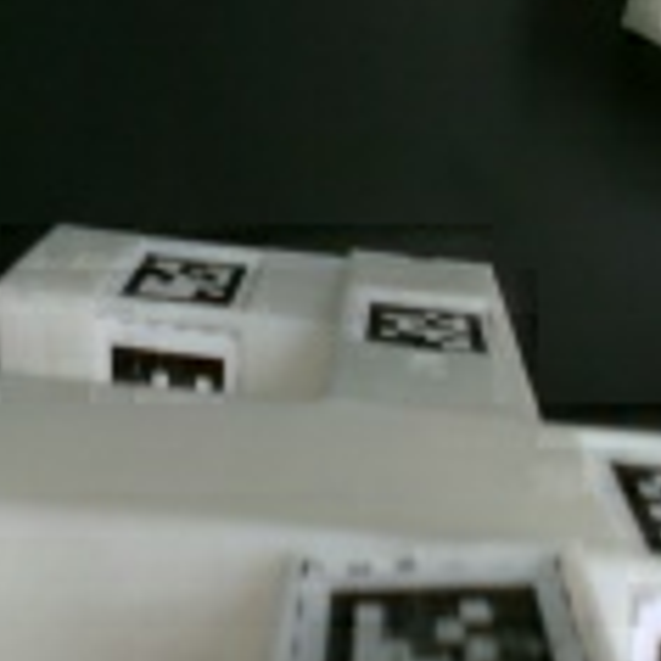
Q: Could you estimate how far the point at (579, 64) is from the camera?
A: About 17.9 centimetres
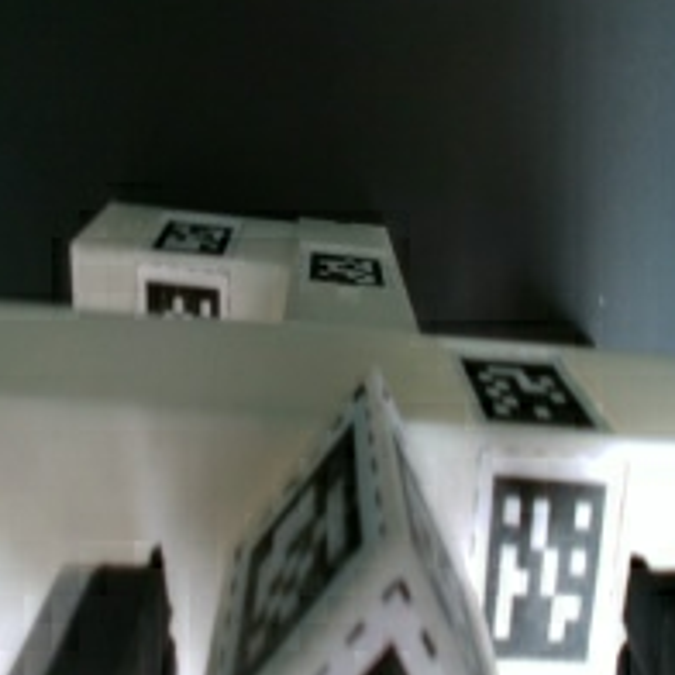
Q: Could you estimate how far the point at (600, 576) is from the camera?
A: About 9.1 centimetres
